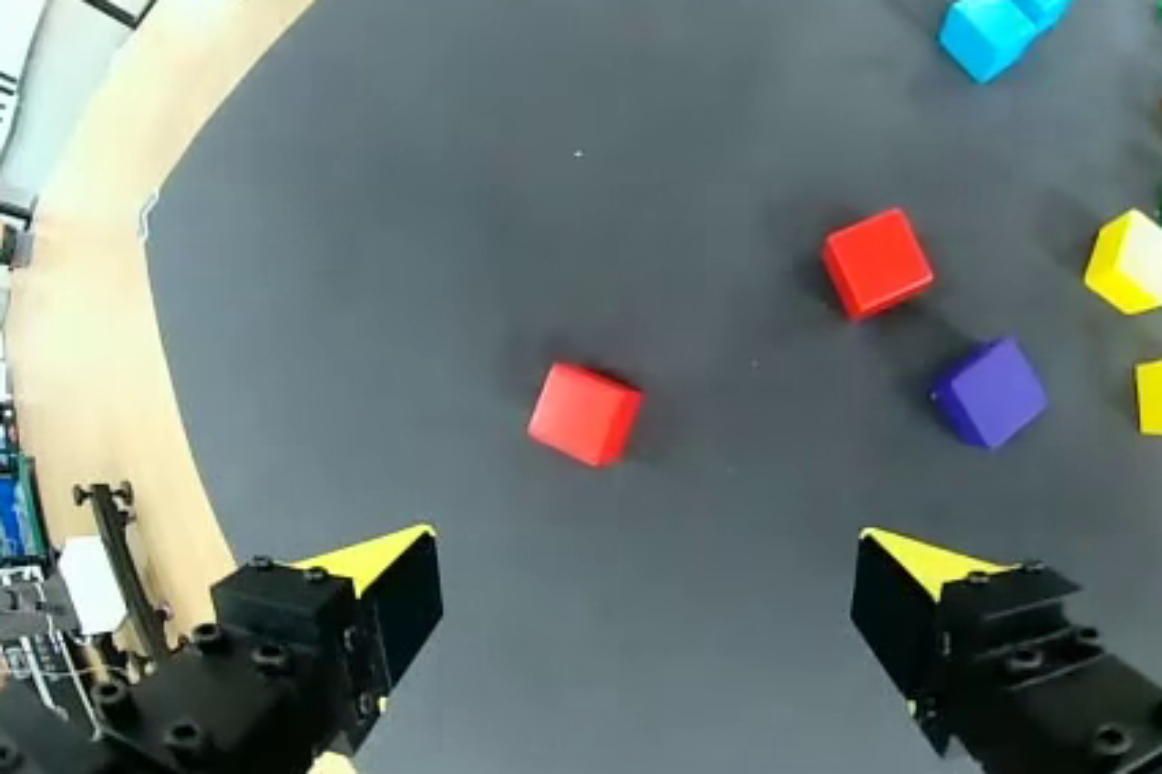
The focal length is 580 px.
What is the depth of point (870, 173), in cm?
22.4
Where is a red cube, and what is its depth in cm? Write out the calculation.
Position in the image: (581, 411)
Edges: (569, 458), (599, 376)
Size in the image = √((599 − 569)² + (458 − 376)²) = 87 px
Physical size ≈ 3.3 cm
Depth = focal length × physical size / size in the image = 580 × 3.3 / 87 = 22.0 cm
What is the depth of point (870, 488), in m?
0.209
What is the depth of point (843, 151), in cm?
22.8
